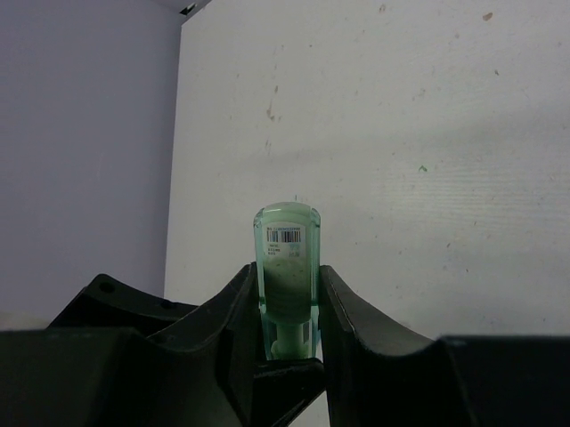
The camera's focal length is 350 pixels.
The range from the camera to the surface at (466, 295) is 271 mm.
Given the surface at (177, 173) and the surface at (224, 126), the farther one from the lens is the surface at (177, 173).
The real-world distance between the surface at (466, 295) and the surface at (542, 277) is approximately 54 mm.
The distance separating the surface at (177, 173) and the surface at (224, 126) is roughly 171 mm.
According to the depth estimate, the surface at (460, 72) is 284 mm from the camera.
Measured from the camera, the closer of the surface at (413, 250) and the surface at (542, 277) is the surface at (542, 277).
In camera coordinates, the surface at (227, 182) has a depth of 532 mm.
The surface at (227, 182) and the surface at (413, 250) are 316 mm apart.
